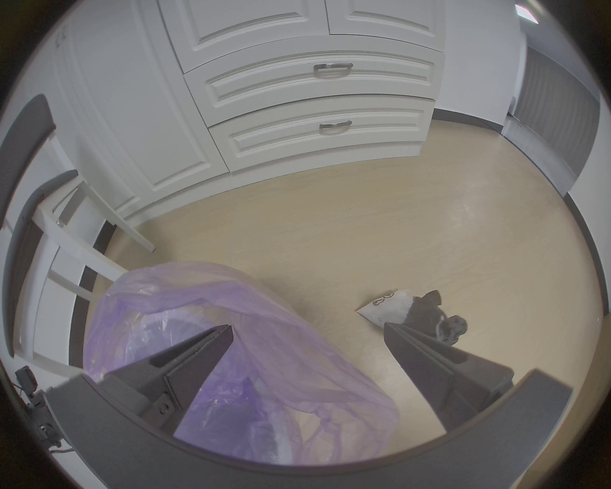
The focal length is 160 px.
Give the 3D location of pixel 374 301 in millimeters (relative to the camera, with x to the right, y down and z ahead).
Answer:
(139, 113, 307)

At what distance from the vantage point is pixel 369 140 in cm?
52.2

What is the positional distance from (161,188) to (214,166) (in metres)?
0.263

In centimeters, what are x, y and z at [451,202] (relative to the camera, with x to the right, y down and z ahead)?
(50.4, -14.5, 44.3)

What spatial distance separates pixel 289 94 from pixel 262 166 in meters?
0.274

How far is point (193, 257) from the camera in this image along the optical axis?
0.475m

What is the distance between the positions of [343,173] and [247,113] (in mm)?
386

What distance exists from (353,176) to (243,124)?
412 millimetres

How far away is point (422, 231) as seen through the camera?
16.00 inches

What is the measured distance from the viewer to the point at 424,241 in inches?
15.34

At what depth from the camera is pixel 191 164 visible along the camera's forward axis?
1.599 ft

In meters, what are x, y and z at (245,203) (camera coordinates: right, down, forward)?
(-0.216, -0.151, 0.570)

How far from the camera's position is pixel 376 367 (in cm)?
26.4

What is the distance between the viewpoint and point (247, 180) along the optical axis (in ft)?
2.010

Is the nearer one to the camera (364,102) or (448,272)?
(448,272)

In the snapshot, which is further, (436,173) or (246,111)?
(436,173)

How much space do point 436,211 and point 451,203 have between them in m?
0.089

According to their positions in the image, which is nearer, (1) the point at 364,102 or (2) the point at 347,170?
(1) the point at 364,102

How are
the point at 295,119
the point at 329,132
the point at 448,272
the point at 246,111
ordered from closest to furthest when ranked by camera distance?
1. the point at 448,272
2. the point at 246,111
3. the point at 295,119
4. the point at 329,132

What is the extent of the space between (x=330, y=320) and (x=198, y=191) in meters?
0.686

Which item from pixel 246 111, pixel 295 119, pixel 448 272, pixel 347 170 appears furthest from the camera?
pixel 347 170

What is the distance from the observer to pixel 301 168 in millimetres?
610

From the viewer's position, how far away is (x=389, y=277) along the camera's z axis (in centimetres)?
35.8
